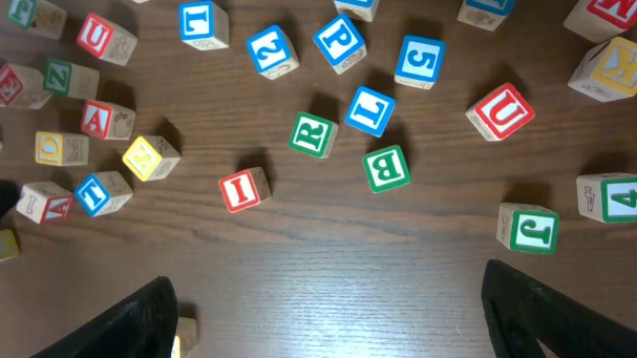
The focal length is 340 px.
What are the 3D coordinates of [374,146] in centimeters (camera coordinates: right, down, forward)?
(4.7, -2.7, 28.6)

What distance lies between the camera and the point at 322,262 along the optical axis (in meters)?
0.30

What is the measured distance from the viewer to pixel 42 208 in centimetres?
32.4

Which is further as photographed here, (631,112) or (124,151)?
(124,151)

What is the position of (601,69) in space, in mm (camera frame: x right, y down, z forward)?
(188, -72, 222)

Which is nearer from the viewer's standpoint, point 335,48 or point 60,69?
point 335,48

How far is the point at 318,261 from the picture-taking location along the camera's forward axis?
306 millimetres

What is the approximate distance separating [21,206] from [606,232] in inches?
20.25

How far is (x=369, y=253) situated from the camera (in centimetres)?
29.6

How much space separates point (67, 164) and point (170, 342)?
0.31 m

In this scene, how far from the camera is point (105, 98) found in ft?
1.10

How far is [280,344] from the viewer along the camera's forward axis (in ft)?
1.05

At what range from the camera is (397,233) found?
28.9cm

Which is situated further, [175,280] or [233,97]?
[175,280]

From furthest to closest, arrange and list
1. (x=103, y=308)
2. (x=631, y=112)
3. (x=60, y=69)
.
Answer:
(x=103, y=308), (x=60, y=69), (x=631, y=112)

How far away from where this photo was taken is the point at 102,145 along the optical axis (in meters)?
0.34

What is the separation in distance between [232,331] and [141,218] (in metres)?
0.14

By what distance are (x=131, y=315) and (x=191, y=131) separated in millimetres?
266

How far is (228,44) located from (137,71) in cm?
9.7

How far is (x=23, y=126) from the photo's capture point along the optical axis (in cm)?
35.7

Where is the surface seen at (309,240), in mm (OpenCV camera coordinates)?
(-8, 55, 306)

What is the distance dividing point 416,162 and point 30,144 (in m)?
0.39

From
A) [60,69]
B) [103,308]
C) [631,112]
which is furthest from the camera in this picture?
[103,308]
